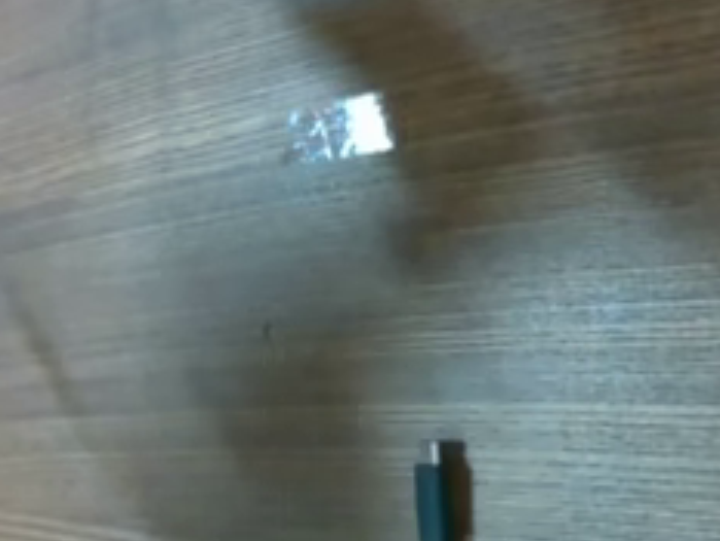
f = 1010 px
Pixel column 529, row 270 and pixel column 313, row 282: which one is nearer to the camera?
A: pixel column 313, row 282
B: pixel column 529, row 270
B: pixel column 529, row 270
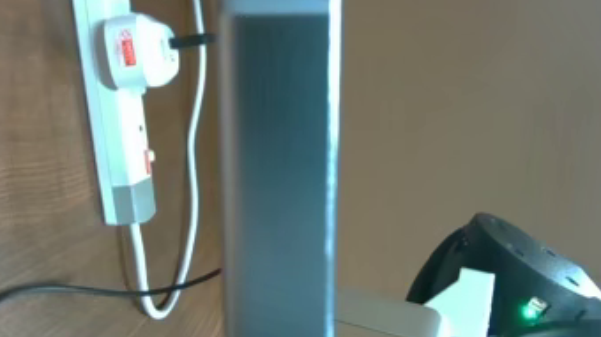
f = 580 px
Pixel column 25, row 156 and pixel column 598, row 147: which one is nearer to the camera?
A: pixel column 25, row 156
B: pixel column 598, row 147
A: pixel column 25, row 156
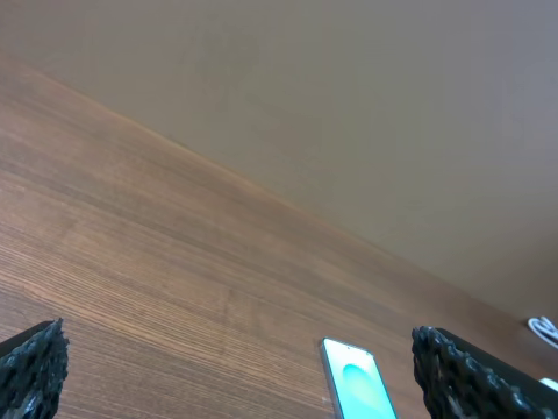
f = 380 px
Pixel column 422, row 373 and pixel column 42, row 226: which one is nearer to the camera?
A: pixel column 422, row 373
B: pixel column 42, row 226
A: pixel column 422, row 373
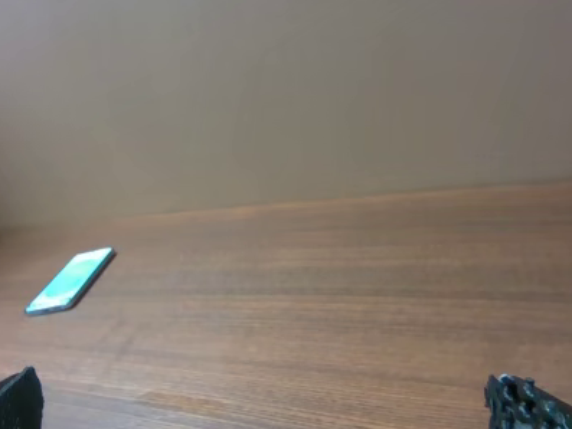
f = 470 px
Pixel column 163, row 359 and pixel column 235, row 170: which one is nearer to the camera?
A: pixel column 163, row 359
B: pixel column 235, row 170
A: pixel column 163, row 359
